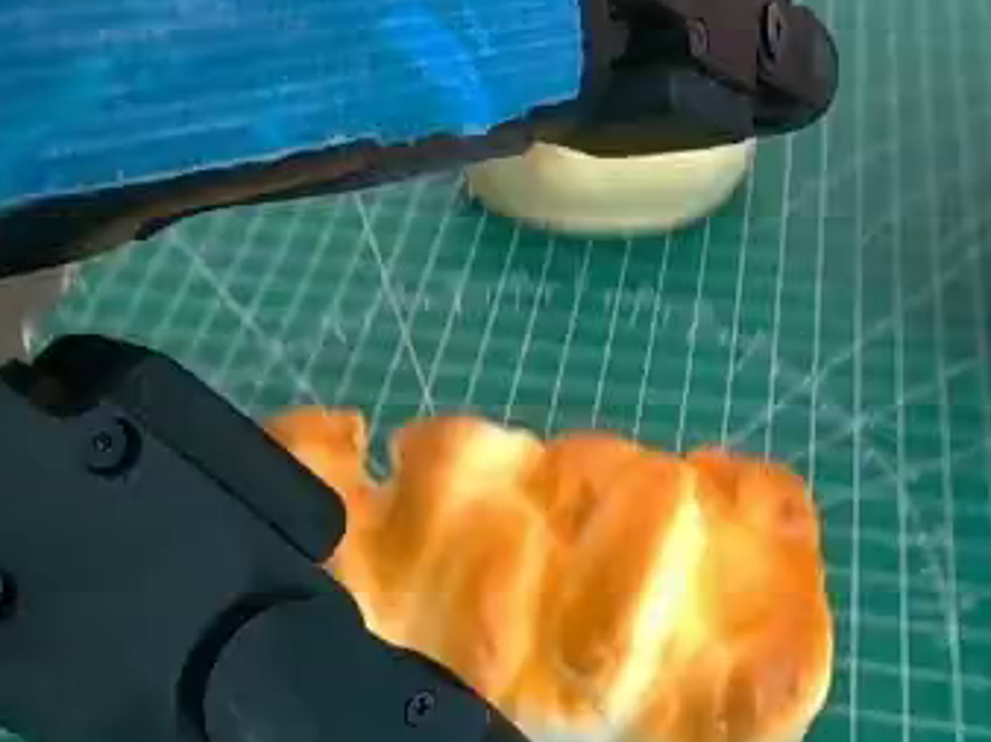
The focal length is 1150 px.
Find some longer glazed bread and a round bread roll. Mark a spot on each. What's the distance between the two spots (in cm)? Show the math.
Longer glazed bread: at (623, 590), depth ≈ 18.9 cm
Round bread roll: at (564, 192), depth ≈ 29.0 cm
Gap across the image ≈ 7.7 cm
Depth gap = 29.0 − 18.9 = 10.1 cm
Distance = √(gap across the image² + depth gap²) = √(7.7² + 10.1²) = 12.7 cm
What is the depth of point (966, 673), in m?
0.22
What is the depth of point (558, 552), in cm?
19.7
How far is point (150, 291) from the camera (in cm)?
28.6
